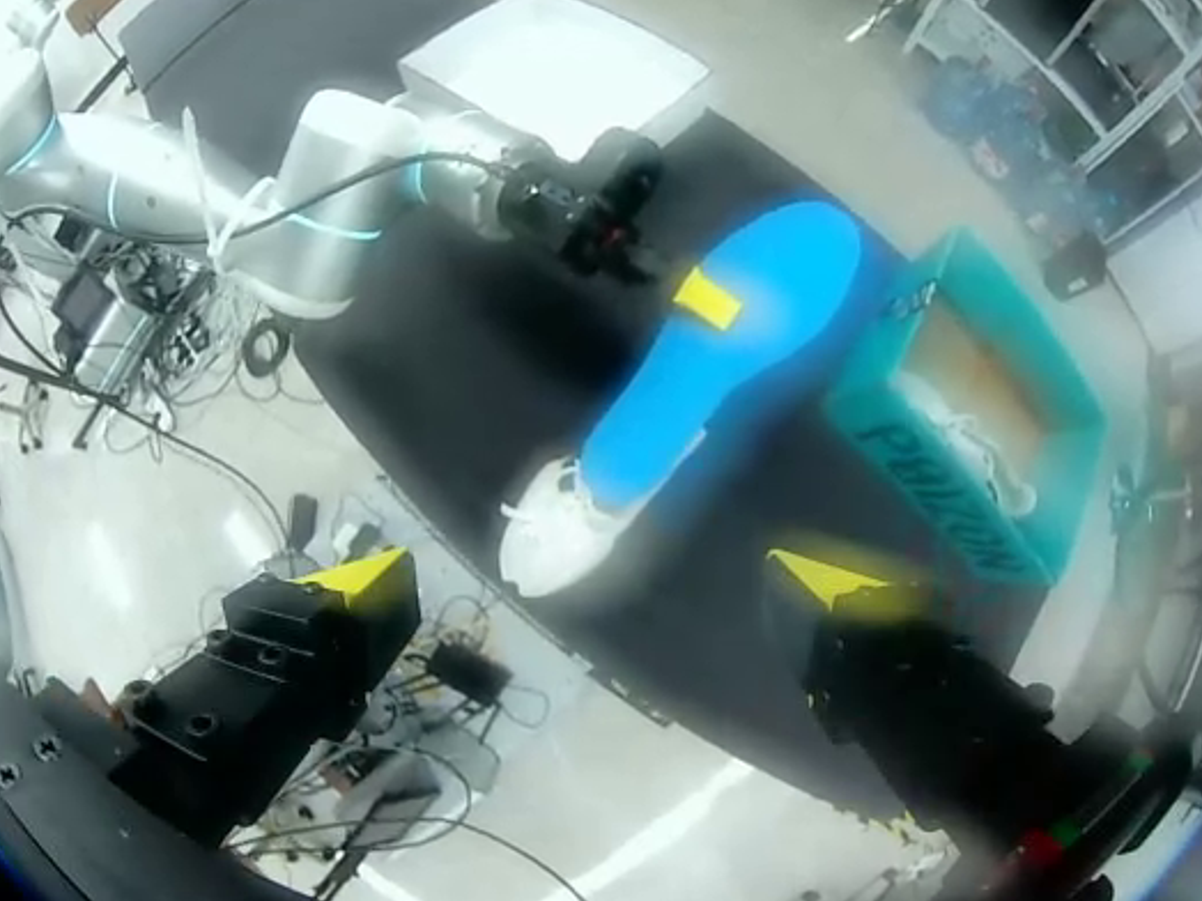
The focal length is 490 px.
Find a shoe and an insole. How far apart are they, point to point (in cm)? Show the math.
Shoe: pixel (557, 538), depth ≈ 45.0 cm
Insole: pixel (782, 272), depth ≈ 29.2 cm
Offset across the image ≈ 27.2 cm
Depth offset = 45.0 − 29.2 = 15.8 cm
Total distance = √(offset across the image² + depth offset²) = √(27.2² + 15.8²) = 31.5 cm
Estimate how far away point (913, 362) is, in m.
0.570
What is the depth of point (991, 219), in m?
1.549
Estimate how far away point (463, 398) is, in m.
0.559
